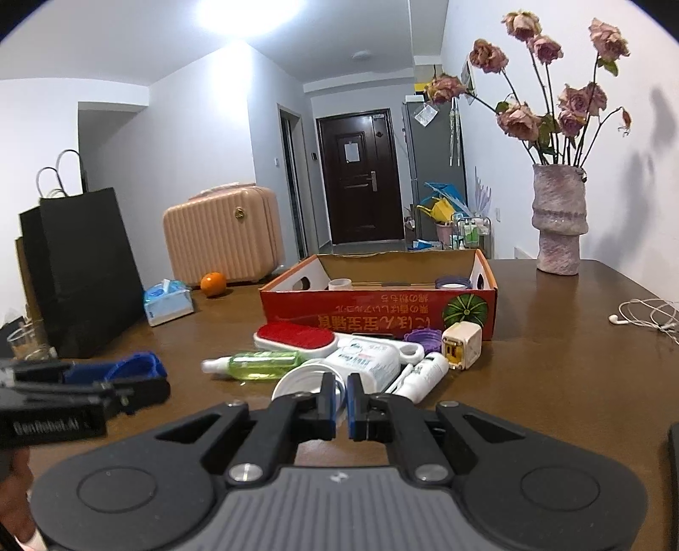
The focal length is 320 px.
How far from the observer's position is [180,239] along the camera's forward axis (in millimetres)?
751

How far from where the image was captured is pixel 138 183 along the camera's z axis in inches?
119.64

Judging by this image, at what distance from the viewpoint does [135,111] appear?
2.694 meters

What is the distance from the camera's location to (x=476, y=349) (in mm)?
336

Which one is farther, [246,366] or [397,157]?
[397,157]

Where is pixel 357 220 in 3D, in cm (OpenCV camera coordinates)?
(28.2, -135.7, 497.0)

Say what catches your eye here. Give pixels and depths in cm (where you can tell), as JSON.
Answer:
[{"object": "white cap", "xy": [297, 382]}, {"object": "dark phone", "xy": [674, 458]}, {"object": "black bag", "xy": [81, 271], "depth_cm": 47.1}, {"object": "charger cube", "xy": [461, 346], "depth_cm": 32.0}]

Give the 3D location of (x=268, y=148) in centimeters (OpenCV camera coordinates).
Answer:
(-77.5, -169.4, 306.5)

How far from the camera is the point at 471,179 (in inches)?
100.75

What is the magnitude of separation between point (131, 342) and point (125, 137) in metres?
3.932

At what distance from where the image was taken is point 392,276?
617 mm

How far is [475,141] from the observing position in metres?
2.112

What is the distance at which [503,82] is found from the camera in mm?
1147

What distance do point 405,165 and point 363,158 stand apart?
674 millimetres

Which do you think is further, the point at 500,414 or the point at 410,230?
the point at 410,230

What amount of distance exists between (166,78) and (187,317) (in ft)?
11.961

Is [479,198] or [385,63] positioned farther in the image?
[385,63]

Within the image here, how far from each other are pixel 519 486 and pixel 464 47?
2.683 meters
